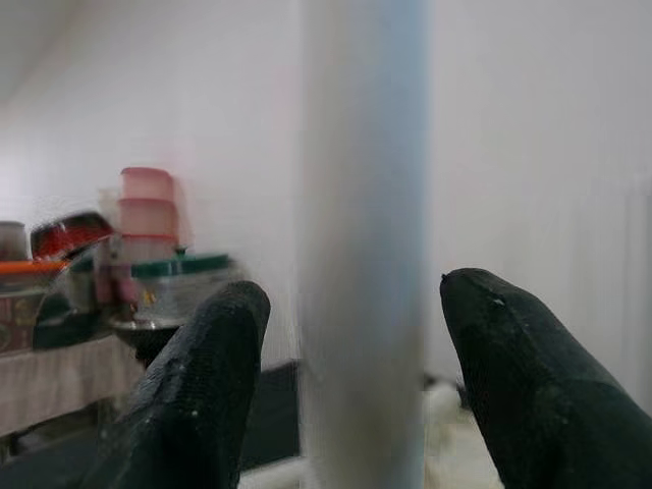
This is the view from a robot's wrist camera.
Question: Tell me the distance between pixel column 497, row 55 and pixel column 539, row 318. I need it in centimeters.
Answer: It comes to 96.1 cm.

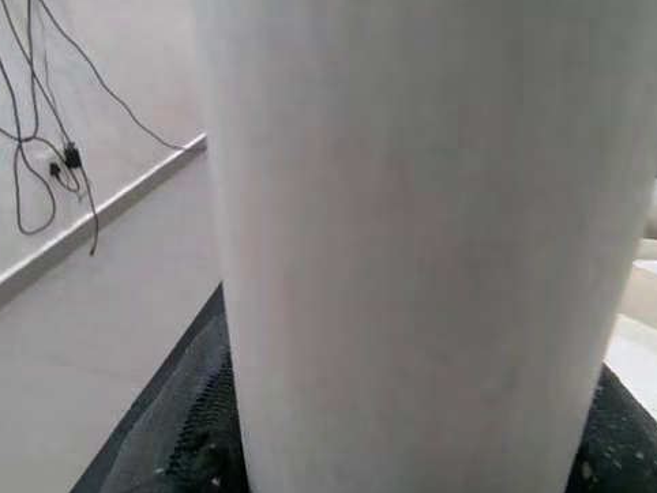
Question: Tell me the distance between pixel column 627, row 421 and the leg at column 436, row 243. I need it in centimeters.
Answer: It comes to 3.3 cm.

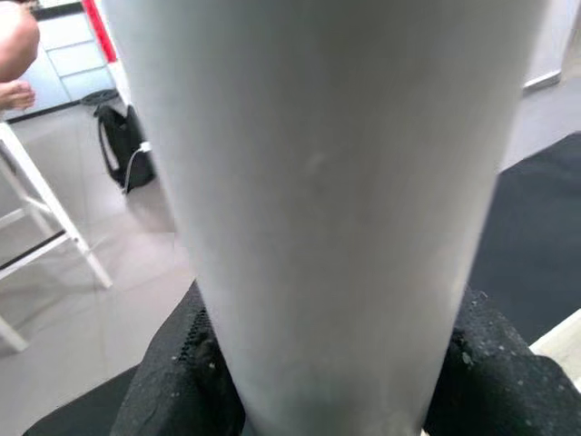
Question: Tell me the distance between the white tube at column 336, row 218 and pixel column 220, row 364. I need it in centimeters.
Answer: It comes to 3.4 cm.

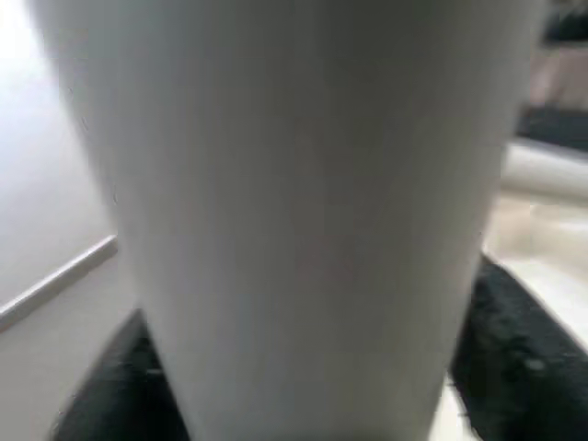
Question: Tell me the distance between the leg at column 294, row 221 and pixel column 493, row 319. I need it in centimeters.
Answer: It comes to 4.1 cm.

